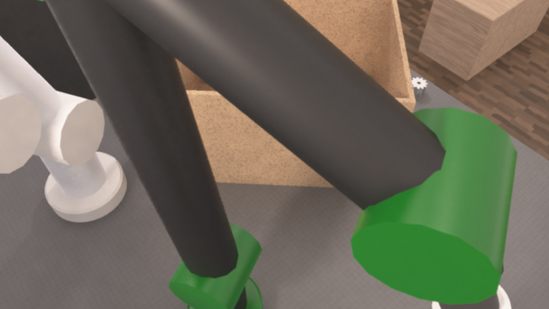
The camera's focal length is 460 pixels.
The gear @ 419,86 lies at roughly 961 mm from the camera.
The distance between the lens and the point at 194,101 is 678 mm.
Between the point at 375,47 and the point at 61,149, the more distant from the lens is the point at 375,47.
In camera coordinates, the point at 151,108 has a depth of 328 mm.
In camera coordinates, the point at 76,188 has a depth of 754 mm.
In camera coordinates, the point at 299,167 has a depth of 792 mm.
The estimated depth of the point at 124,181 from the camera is 816 mm.
